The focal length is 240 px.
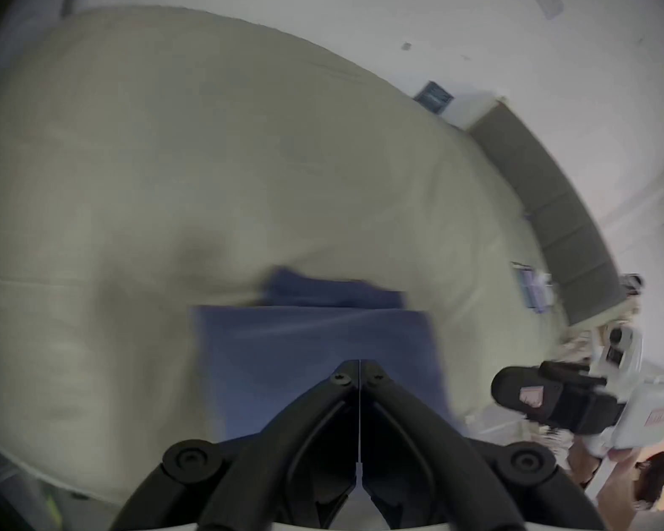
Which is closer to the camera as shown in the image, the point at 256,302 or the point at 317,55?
the point at 256,302

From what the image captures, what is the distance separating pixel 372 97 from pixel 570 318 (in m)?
1.02

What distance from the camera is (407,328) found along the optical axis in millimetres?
263

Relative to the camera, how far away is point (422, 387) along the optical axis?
0.776 ft

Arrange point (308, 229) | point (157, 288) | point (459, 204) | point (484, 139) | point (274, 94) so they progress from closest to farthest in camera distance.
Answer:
point (157, 288)
point (308, 229)
point (274, 94)
point (459, 204)
point (484, 139)

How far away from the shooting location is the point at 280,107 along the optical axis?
1.125 ft

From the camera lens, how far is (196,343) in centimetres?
17.2

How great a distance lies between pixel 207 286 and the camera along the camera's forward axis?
19.5 cm

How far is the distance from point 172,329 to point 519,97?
5.639ft

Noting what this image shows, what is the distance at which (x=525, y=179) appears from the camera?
2.626ft

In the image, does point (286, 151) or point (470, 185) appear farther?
point (470, 185)

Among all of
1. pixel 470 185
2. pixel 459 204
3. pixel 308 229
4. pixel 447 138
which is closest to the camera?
pixel 308 229

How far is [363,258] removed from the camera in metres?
0.28

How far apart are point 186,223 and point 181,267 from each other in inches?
1.82

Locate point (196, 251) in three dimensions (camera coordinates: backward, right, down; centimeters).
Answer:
(-20.1, -12.6, -1.2)

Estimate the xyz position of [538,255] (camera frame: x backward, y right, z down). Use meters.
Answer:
(-0.622, 0.710, -0.028)

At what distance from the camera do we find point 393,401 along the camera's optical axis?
0.07 meters

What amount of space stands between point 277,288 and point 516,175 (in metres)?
1.18

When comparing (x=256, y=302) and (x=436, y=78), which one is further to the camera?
(x=436, y=78)

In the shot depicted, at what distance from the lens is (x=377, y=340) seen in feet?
0.79

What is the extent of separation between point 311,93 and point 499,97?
4.051ft

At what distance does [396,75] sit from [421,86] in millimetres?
147

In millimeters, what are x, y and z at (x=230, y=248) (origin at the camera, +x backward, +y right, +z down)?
(-218, -97, -15)
